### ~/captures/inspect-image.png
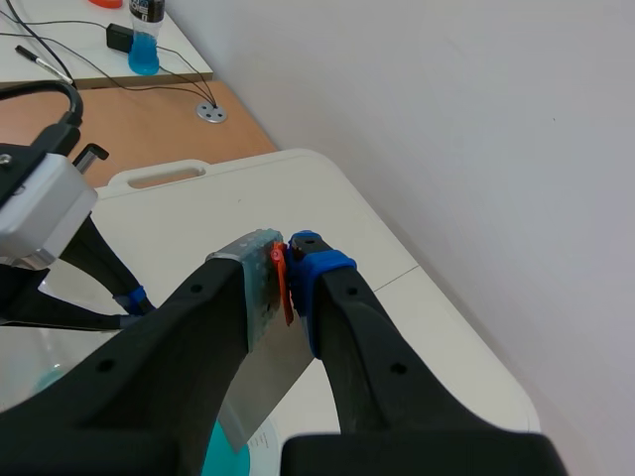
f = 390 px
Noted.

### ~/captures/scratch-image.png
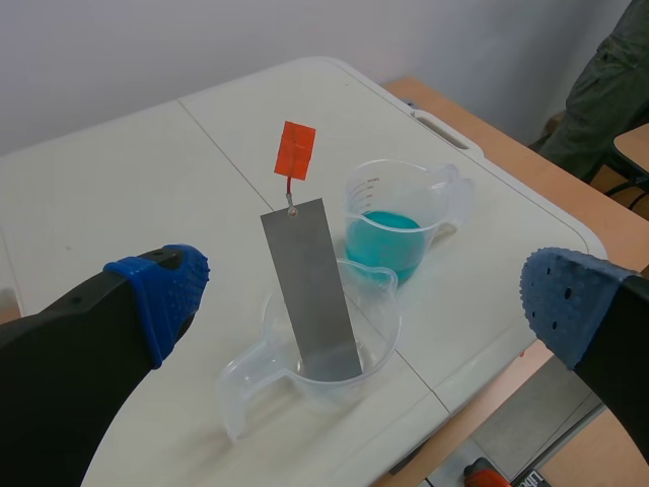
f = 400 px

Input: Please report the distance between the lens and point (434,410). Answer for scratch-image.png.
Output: The depth is 31.1 centimetres.
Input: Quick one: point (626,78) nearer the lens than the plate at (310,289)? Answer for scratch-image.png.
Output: No.
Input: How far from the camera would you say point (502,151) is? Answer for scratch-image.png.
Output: Around 93.8 centimetres.
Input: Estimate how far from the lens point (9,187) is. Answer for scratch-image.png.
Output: 44.3 centimetres.
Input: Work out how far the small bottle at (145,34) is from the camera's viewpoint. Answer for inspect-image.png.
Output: 85.9 centimetres.
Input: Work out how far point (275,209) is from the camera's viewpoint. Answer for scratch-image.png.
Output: Roughly 44.1 centimetres.
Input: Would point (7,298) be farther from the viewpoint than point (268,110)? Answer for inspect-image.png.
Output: No.
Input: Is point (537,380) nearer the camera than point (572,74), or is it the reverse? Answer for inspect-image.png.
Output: Point (572,74) is closer to the camera.
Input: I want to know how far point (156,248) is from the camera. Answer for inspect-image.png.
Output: About 44.1 centimetres from the camera.
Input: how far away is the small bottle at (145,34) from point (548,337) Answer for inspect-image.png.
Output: Just about 101.1 centimetres.
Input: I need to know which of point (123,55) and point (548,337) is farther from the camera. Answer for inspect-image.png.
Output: Looks like point (123,55).
